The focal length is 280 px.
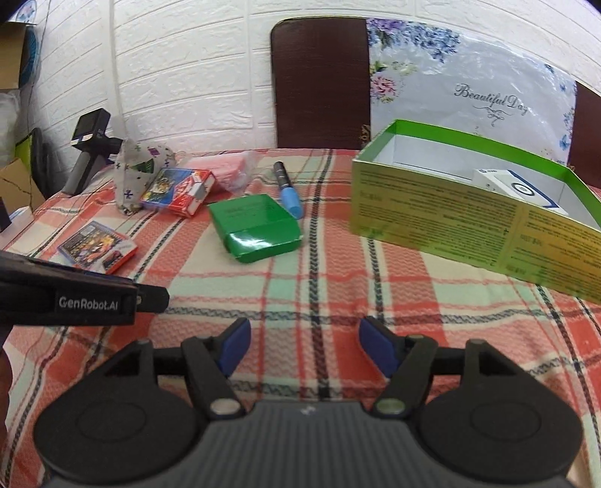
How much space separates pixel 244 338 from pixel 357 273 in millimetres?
103

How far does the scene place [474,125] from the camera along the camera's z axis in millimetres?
403

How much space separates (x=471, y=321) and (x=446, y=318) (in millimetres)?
19

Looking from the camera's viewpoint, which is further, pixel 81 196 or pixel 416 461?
pixel 81 196

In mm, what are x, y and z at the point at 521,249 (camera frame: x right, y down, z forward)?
(165, -7, 170)

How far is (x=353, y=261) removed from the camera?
206 mm

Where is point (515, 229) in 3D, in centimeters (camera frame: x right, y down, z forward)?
(15.4, -2.2, 16.4)

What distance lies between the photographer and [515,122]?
14.82 inches

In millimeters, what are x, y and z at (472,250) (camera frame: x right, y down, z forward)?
(129, -7, 193)

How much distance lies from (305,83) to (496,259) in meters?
0.406

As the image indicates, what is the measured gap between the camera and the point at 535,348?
0.130 m

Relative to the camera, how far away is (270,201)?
24.4 cm

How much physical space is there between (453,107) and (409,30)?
0.159 m

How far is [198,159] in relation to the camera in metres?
0.347

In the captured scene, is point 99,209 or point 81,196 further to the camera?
point 81,196

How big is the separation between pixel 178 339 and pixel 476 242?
0.221m

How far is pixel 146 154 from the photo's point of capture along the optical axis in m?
0.277

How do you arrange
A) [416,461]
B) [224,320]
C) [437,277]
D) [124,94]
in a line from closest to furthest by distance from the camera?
[416,461], [224,320], [437,277], [124,94]

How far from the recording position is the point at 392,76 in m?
0.378

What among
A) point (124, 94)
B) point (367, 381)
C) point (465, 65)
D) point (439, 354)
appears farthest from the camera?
point (124, 94)

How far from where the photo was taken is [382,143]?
283 mm

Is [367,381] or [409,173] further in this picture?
[409,173]

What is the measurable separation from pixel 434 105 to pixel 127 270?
505 millimetres
